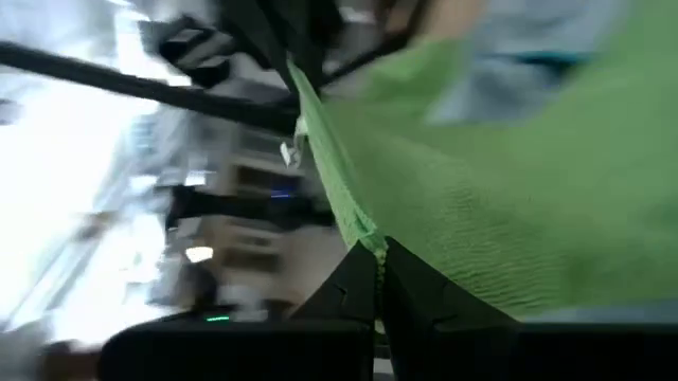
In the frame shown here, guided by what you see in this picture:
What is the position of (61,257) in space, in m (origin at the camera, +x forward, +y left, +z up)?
(3.154, 2.594, -0.609)

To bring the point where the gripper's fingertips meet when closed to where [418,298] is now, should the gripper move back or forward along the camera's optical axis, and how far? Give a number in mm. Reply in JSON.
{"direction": "back", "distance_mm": 42}

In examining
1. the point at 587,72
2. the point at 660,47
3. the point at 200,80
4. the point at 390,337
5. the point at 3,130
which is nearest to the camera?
the point at 390,337

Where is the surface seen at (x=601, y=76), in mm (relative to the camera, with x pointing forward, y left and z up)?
(213, -164, 73)

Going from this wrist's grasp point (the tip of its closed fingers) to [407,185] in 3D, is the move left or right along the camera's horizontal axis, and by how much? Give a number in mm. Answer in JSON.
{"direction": "right", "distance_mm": 28}

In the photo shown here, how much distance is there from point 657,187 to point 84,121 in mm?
4111

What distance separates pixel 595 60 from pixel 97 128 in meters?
4.031

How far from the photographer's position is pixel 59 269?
3.142 meters

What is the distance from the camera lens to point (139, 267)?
3348 mm

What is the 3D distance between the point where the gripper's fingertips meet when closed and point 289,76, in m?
0.137

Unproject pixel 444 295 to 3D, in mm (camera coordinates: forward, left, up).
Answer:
(67, -20, -20)

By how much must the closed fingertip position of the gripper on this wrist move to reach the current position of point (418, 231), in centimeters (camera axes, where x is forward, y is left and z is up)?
(6.5, -2.9, -0.1)

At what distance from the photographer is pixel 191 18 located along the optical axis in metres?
0.240

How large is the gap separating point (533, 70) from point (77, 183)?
399.8cm

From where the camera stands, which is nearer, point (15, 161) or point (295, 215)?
point (295, 215)

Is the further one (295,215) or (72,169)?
(72,169)

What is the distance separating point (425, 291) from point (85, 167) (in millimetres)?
4052

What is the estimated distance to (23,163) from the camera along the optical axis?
9.938 ft

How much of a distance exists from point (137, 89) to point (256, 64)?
0.505m

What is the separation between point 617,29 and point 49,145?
161.11 inches

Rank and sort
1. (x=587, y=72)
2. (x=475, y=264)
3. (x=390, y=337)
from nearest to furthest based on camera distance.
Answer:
(x=390, y=337) < (x=475, y=264) < (x=587, y=72)

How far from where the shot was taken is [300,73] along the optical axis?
0.669 feet

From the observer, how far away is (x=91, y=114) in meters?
3.289

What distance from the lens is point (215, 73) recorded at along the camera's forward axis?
269 millimetres

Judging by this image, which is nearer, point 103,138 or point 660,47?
point 660,47

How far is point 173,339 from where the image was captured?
0.113ft

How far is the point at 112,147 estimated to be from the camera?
11.046 ft
